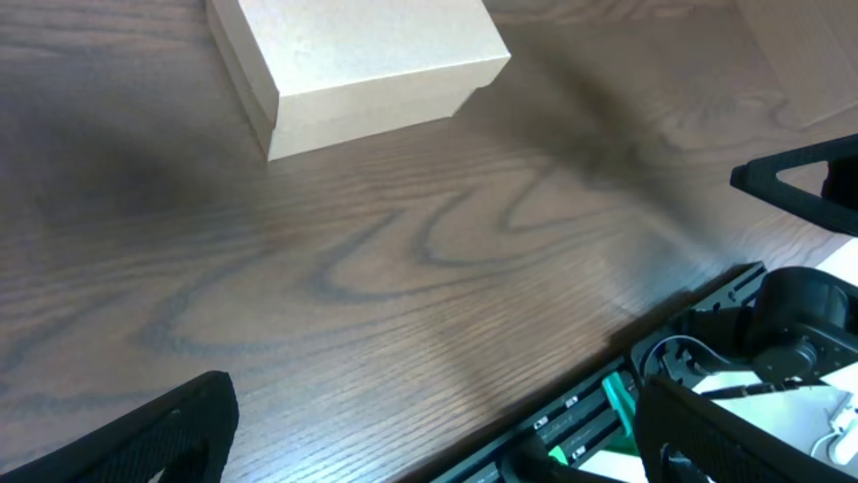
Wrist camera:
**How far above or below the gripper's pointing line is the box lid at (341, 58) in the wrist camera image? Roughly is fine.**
5 cm up

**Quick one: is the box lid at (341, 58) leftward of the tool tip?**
Yes

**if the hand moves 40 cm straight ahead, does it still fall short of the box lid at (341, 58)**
No

